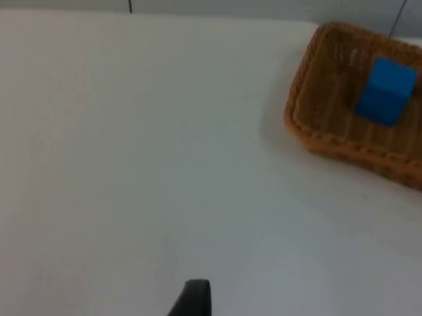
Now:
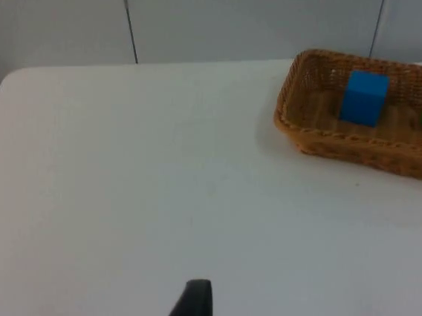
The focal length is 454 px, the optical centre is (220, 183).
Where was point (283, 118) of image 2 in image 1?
[295, 117]
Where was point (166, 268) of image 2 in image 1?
[154, 283]
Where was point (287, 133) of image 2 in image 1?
[296, 135]
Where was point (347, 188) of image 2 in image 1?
[354, 198]
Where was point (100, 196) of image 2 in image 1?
[86, 187]
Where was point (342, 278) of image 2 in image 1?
[339, 308]
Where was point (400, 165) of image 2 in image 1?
[414, 180]
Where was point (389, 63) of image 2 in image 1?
[418, 49]
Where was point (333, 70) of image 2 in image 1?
[354, 50]
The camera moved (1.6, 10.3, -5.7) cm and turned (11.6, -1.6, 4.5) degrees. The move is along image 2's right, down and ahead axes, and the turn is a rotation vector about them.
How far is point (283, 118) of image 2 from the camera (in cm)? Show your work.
In image 1: (295, 117)
Lens distortion: small
Without the rotation = (295, 117) rotated by (-11.6, 1.6, -4.5) degrees = (306, 203)
Shift in y = 203 - 118 = 85 px
Pixels from centre = 203 - 183 = 20 px
Depth = (focal length × move down - pixels from centre × move ahead) / shift = (454 × 10.3 - 20 × (-5.7)) / 85 = (4676.2 - (-114)) / 85 = 4790.2 / 85 = 56.4 cm
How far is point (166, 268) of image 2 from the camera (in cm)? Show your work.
In image 1: (154, 283)
Lens distortion: small
Without the rotation = (154, 283) rotated by (-11.6, 1.6, -4.5) degrees = (175, 390)
Shift in y = 390 - 268 = 122 px
Pixels from centre = 390 - 183 = 207 px
Depth = (focal length × move down - pixels from centre × move ahead) / shift = (454 × 10.3 - 207 × (-5.7)) / 122 = (4676.2 - (-1179.9)) / 122 = 5856.1 / 122 = 48.0 cm
